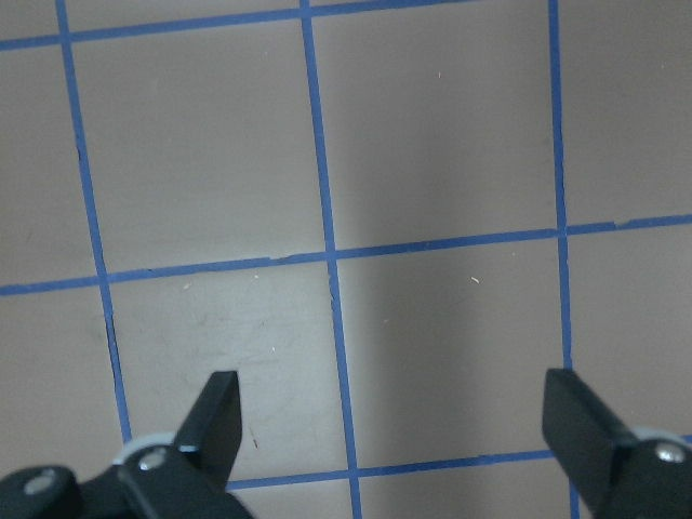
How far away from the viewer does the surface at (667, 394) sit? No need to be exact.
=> Approximately 54 cm.
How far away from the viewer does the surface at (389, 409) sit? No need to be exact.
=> Approximately 54 cm.
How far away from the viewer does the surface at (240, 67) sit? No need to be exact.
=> Approximately 50 cm.
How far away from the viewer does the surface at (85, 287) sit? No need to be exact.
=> Approximately 53 cm.
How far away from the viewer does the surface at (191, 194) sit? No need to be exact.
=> Approximately 52 cm.
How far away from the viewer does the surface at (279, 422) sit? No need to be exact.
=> Approximately 54 cm.
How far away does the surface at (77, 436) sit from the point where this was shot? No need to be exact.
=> About 55 cm from the camera.
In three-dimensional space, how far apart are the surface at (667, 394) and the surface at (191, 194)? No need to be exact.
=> That's roughly 55 cm.
